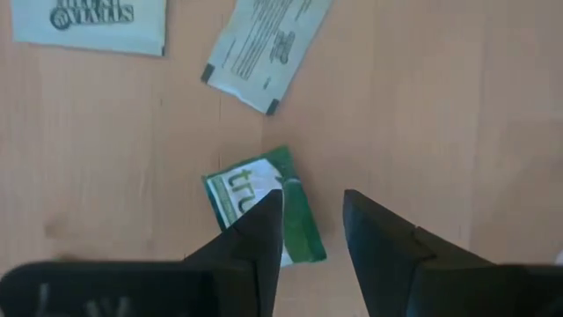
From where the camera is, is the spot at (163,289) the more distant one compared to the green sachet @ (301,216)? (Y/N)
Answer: N
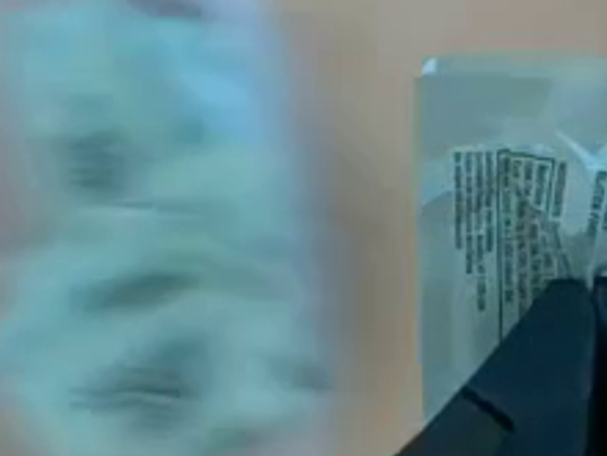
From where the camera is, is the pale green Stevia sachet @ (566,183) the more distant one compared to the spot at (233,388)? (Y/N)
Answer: N
